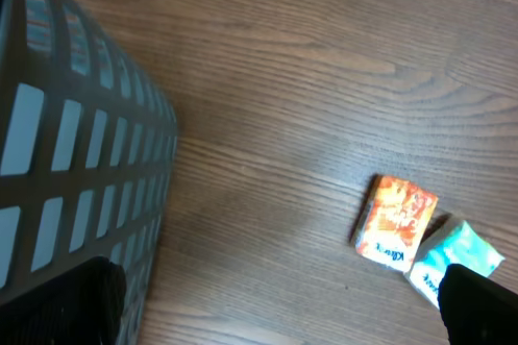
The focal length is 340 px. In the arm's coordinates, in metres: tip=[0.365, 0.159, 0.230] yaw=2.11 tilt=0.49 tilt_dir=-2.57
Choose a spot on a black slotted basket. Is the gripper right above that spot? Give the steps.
Black slotted basket: pixel (60, 116)
Where the gripper would land: (282, 200)
Gap right in the image ≈ -0.077 m
Gap up in the image ≈ 0.048 m
Image right, in the arm's axes = (cos(yaw), sin(yaw)) = (cos(2.11), sin(2.11)) = (-0.513, 0.858)
Image up, in the arm's axes = (-sin(yaw), cos(yaw)) = (-0.858, -0.513)
Move = gap right * image right + gap up * image up = -0.077 * (-0.513, 0.858) + 0.048 * (-0.858, -0.513) = (-0.002, -0.091) m
Target = tip + move = (0.365, 0.159) + (-0.002, -0.091) = (0.363, 0.068) m
Distance to move = sqrt((-0.002)^2 + (-0.091)^2) = 0.091 m
Lined up (within 0.02 m)? 0.091 >= 0.02, so no
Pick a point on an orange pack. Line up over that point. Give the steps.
Orange pack: pixel (396, 215)
Where the gripper would land: (282, 200)
Gap right in the image ≈ 0.103 m
Gap up in the image ≈ -0.009 m
Image right, in the arm's axes = (cos(yaw), sin(yaw)) = (cos(2.11), sin(2.11)) = (-0.513, 0.858)
Image up, in the arm's axes = (-sin(yaw), cos(yaw)) = (-0.858, -0.513)
Move = gap right * image right + gap up * image up = 0.103 * (-0.513, 0.858) + (-0.009) * (-0.858, -0.513) = (-0.045, 0.093) m
Target = tip + move = (0.365, 0.159) + (-0.045, 0.093) = (0.320, 0.252) m
Distance to move = sqrt((-0.045)^2 + 0.093^2) = 0.103 m
Lined up already (within 0.02 m)? 0.103 >= 0.02, so no
